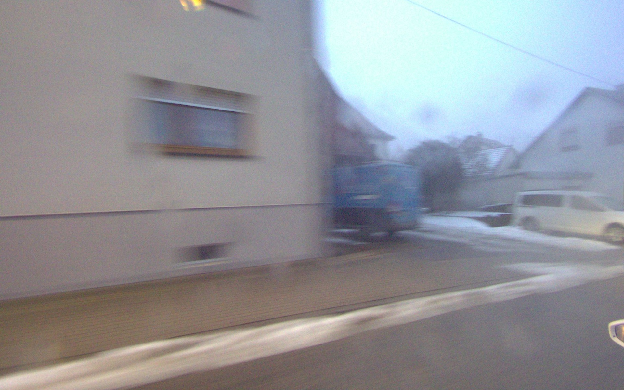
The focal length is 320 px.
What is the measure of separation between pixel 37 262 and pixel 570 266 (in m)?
9.68

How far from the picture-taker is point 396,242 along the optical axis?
32.6ft

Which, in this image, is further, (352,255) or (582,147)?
(582,147)

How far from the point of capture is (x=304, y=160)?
699 cm

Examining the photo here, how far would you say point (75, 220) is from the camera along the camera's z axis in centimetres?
465

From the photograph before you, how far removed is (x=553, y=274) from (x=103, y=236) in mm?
7984

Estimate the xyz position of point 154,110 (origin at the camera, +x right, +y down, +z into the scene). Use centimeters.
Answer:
(-286, -150, 573)

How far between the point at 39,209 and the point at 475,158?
1648 cm

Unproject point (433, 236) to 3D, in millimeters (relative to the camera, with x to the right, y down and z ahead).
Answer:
(4243, 1324, 11416)

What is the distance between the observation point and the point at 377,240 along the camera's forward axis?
33.6ft

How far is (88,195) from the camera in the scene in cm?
473

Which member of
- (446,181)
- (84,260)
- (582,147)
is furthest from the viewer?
(582,147)

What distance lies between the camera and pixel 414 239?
1025 centimetres

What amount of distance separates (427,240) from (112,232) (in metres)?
8.44

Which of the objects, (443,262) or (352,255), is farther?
(352,255)

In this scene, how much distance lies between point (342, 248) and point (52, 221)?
6.22m

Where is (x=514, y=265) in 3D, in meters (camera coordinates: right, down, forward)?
(4.21, 1.37, 6.73)

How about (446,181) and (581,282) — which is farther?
(446,181)

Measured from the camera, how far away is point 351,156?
1822 cm

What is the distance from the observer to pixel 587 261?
24.3 ft

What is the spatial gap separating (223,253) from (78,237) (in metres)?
2.21

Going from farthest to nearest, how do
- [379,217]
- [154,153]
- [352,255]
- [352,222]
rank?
[352,222], [379,217], [352,255], [154,153]

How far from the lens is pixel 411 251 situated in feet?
27.6
